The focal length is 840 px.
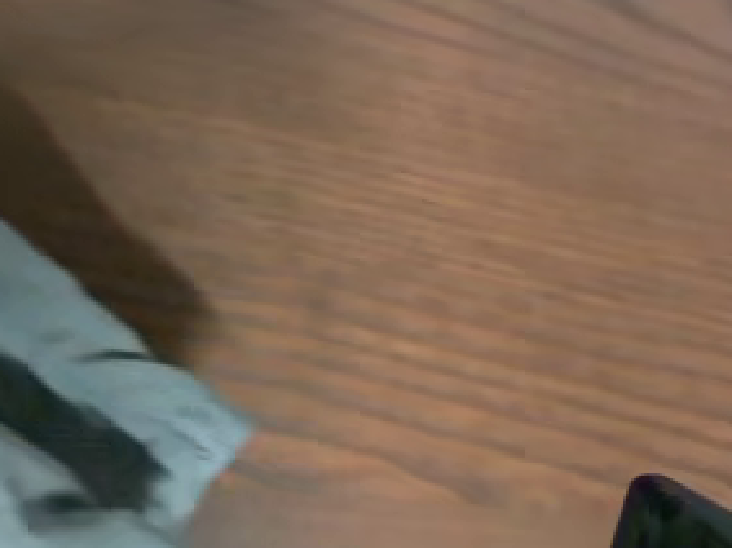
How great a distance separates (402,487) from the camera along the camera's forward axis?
1.123 ft

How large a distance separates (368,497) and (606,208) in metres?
0.165

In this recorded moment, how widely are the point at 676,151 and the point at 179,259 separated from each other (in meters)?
0.235

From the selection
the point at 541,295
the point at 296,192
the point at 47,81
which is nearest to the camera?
the point at 47,81

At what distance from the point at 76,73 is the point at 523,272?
0.203 metres

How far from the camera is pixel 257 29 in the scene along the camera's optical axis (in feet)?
1.118

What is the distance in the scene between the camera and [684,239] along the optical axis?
40.6 centimetres

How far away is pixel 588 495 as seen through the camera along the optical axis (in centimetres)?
37.3

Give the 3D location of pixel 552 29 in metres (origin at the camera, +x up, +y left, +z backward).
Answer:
(0.110, -0.082, -0.394)

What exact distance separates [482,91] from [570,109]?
43mm

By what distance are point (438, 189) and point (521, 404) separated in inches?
3.71

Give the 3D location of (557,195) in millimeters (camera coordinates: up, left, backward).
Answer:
(35, -80, -384)

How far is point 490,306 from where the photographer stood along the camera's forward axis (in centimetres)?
36.6

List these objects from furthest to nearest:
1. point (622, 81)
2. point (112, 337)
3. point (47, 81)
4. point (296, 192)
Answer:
point (622, 81), point (296, 192), point (47, 81), point (112, 337)

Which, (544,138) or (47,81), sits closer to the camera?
(47,81)

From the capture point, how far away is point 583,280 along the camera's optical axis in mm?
384

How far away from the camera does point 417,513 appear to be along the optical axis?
1.127 feet

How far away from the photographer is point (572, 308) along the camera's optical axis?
0.381 metres

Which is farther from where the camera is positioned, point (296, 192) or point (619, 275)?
point (619, 275)

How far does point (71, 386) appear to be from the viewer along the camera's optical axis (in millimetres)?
231

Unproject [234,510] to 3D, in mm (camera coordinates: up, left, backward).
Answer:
(-88, 50, -316)

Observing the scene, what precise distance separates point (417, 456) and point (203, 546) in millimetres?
92

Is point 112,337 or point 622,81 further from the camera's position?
point 622,81
